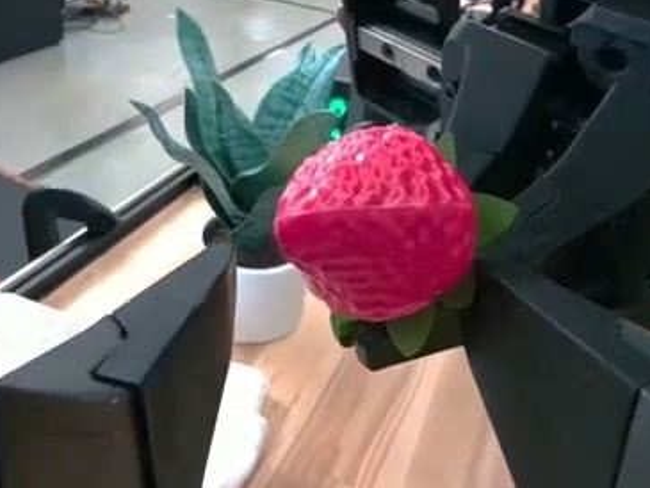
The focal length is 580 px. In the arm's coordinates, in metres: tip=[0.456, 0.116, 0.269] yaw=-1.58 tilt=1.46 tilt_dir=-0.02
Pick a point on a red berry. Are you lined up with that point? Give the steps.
Red berry: at (378, 219)
Spot straight below the gripper: (358, 273)
Offset right in the picture: about -0.001 m
Offset up in the picture: about -0.015 m (as if seen from straight overhead; perspective puts the point's pixel above the landing spot)
Picture right, in the arm's axes = (cos(yaw), sin(yaw)) = (cos(-1.58), sin(-1.58)) = (-0.009, -1.000)
Picture up, in the arm's axes = (-sin(yaw), cos(yaw)) = (1.000, -0.009)
Move = offset right * picture right + offset up * picture up = -0.001 * (-0.009, -1.000) + (-0.015) * (1.000, -0.009) = (-0.015, 0.001) m
Target = tip + move = (0.456, 0.116) + (-0.015, 0.001) = (0.441, 0.117) m
Length of the move = sqrt((-0.015)^2 + 0.001^2) = 0.015 m
Lined up (within 0.02 m)? 0.015 < 0.02, so yes
